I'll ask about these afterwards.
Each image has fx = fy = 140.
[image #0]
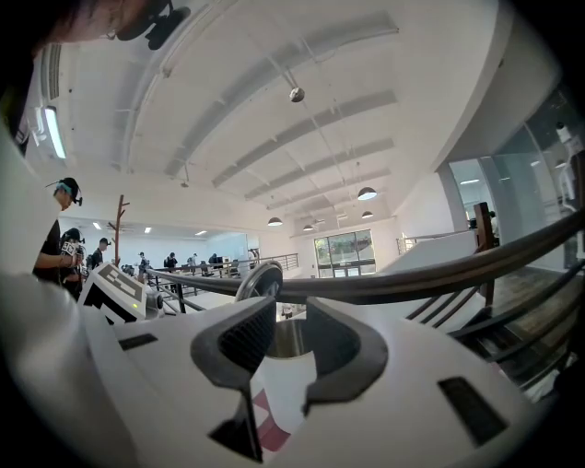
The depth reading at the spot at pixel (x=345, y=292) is 1.2 feet.
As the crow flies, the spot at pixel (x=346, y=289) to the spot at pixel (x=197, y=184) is 16.4 feet.
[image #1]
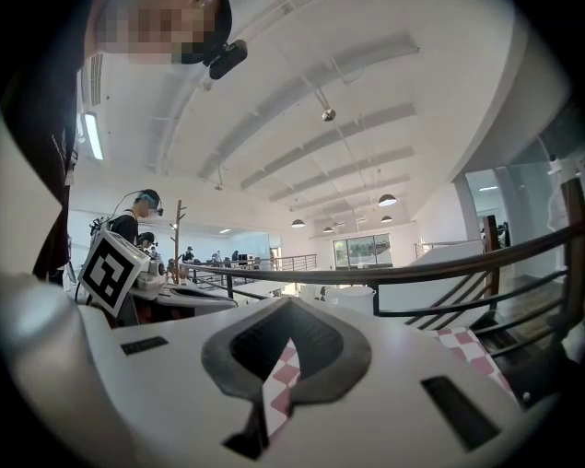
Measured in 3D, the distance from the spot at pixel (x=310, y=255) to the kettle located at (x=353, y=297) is 19.8 feet.
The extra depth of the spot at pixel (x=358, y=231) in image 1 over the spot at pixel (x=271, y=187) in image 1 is 2.9 feet.
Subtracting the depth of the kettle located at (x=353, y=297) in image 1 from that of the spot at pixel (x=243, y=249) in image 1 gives 17.7 feet.
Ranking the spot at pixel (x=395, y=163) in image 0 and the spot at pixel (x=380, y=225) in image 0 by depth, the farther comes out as the spot at pixel (x=380, y=225) in image 0.
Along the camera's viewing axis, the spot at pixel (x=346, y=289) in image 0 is 1.2 feet out.
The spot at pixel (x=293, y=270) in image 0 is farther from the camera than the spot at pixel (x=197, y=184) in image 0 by 7.5 feet.
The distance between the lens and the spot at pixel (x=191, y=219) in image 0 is 12.6 feet.
